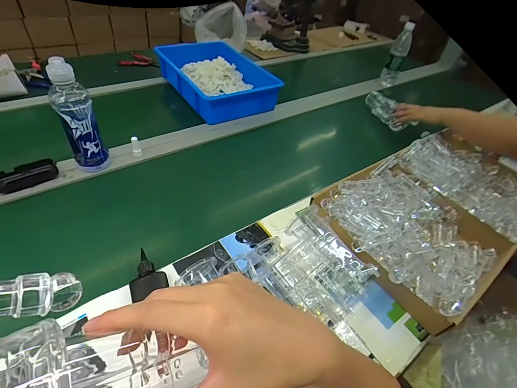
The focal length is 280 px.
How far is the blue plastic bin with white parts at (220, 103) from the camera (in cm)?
97.6
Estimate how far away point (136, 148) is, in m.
0.678
